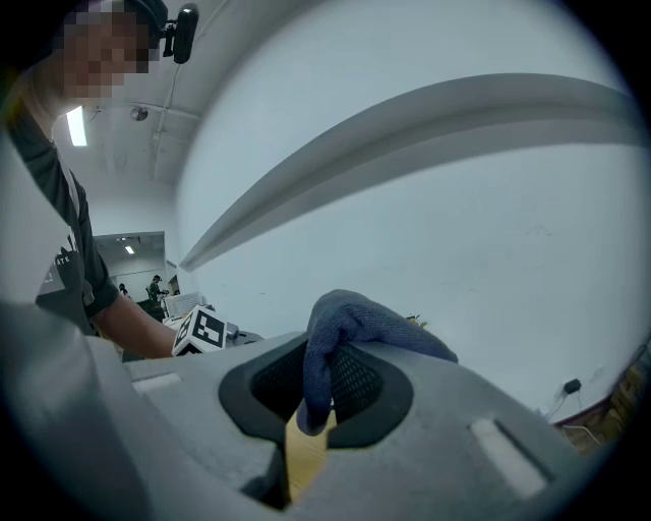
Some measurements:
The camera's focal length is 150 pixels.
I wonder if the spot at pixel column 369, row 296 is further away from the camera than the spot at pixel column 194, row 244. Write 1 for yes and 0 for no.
0
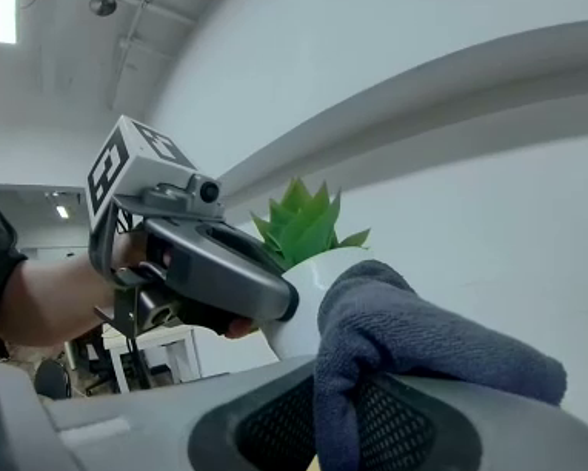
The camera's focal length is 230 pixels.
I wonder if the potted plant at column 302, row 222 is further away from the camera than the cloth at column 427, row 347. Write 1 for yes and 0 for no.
1
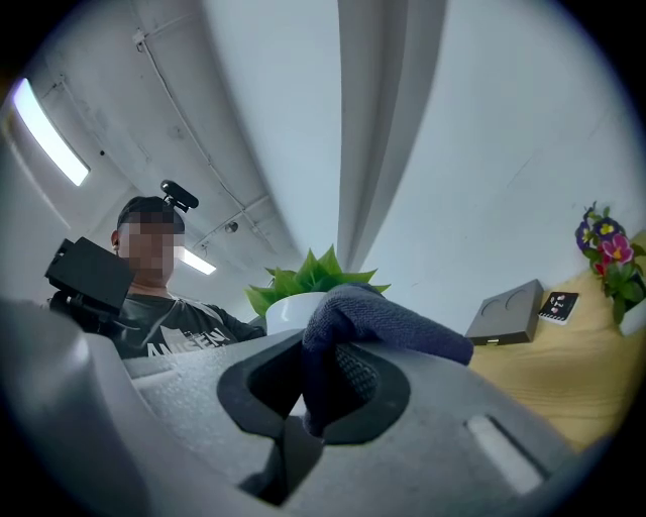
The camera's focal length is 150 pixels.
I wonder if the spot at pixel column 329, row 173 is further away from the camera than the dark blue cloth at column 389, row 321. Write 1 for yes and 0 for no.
1
